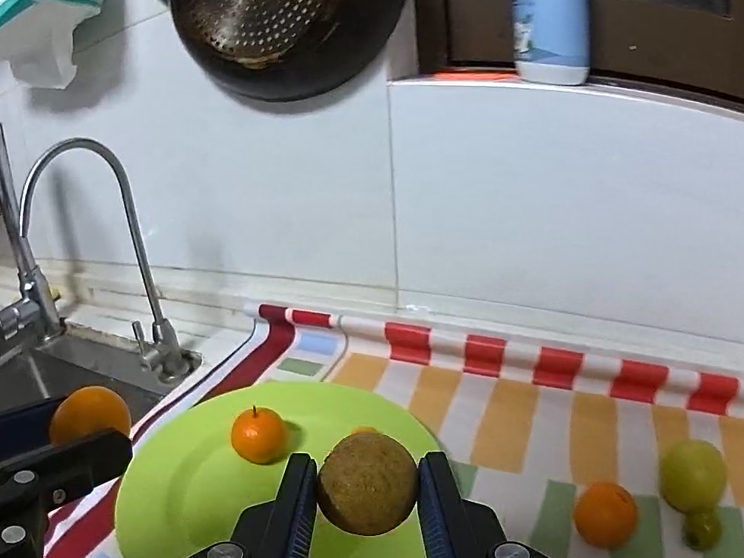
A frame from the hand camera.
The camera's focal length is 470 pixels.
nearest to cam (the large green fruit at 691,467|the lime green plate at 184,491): the large green fruit
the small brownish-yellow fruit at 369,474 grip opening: 0.025 m
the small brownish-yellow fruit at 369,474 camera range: 0.110 m
